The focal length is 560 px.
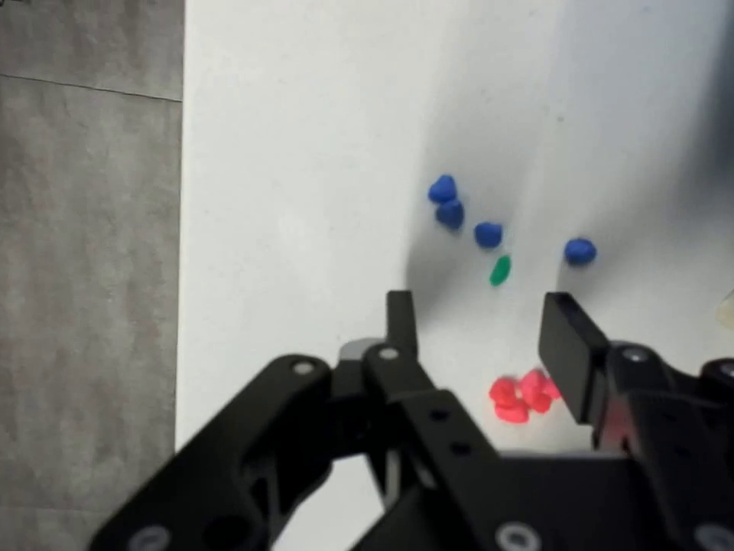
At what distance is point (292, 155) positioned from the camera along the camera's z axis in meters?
0.161

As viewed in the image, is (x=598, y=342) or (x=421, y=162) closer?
(x=598, y=342)

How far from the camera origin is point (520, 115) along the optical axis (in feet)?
0.520

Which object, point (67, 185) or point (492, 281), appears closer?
point (492, 281)

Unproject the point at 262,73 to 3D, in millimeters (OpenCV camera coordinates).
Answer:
(-28, -55, 153)

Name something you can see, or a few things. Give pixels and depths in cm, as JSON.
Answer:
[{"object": "white counter", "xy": [296, 229], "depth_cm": 16.9}]

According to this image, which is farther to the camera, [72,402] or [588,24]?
[72,402]

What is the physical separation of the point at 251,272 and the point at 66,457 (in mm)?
1275

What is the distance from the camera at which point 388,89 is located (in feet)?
0.508

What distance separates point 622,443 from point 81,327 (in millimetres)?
1178

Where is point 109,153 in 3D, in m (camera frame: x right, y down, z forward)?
(-0.450, -0.214, 0.990)

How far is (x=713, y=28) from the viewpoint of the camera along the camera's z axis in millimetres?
151

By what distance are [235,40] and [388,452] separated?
112mm

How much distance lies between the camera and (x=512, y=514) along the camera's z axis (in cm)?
7.2

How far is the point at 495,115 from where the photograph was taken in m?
0.158

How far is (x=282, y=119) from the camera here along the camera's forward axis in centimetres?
15.7

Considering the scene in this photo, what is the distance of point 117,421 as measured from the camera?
119.3 centimetres

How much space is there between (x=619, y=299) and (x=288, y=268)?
107 mm
